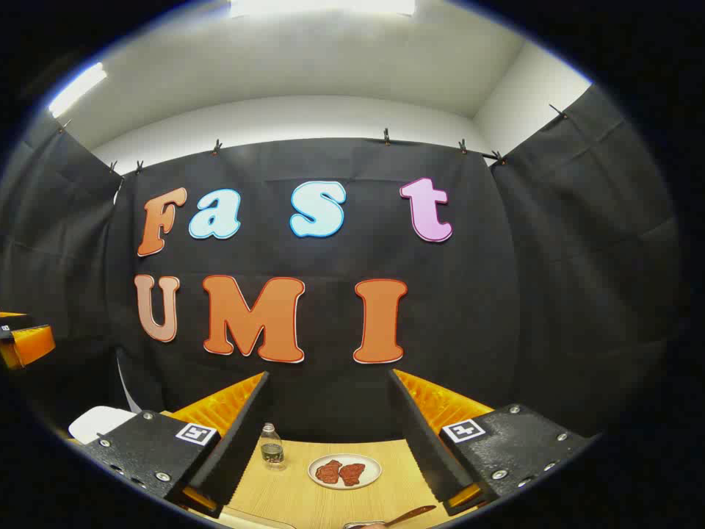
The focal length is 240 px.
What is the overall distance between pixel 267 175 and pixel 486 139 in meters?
2.355

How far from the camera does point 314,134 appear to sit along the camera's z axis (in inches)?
60.92

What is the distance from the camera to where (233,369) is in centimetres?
65.1

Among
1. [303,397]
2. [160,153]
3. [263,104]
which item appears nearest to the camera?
[303,397]

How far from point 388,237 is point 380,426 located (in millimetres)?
766

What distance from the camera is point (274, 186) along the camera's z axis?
0.800 m

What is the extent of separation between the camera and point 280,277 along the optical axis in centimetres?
73.4

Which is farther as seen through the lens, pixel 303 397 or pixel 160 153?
pixel 160 153

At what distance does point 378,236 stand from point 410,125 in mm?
1690

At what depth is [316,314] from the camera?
719mm

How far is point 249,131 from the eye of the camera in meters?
1.483

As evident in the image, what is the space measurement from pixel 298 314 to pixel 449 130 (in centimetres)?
231.1

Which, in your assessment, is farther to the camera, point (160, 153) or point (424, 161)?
point (160, 153)

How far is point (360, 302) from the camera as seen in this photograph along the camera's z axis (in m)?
0.738

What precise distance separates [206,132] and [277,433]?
2.345 meters

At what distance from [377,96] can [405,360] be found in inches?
102.74

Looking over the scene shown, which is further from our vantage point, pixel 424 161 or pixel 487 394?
pixel 424 161

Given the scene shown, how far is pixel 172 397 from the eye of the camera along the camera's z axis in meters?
0.582

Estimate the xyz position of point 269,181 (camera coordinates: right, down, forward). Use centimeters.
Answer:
(-31.0, -36.5, 80.2)

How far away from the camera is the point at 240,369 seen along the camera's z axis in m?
0.654

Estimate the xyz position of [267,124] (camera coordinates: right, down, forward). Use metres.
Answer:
(-0.661, -1.329, 1.522)

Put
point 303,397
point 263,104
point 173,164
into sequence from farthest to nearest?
point 263,104
point 173,164
point 303,397

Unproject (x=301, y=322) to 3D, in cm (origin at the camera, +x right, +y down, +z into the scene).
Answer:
(-15.9, 21.1, 70.9)
